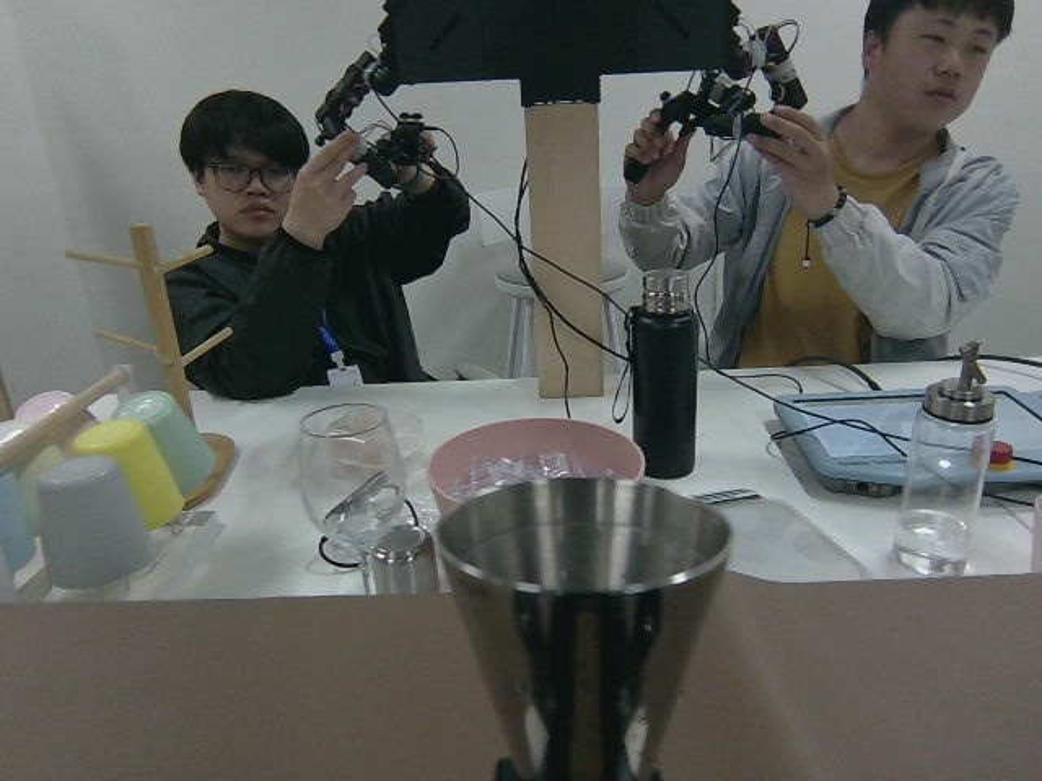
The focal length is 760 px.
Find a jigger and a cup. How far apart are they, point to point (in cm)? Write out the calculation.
Jigger: at (556, 602), depth ≈ 13.6 cm
Cup: at (189, 456), depth ≈ 69.3 cm
Offset in the image plane ≈ 31.1 cm
Depth offset = 69.3 - 13.6 = 55.7 cm
Total distance = √(offset in the image plane² + depth offset²) = √(31.1² + 55.7²) = 63.8 cm
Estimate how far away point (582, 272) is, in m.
1.011
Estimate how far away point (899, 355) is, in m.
1.188
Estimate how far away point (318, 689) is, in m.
0.417
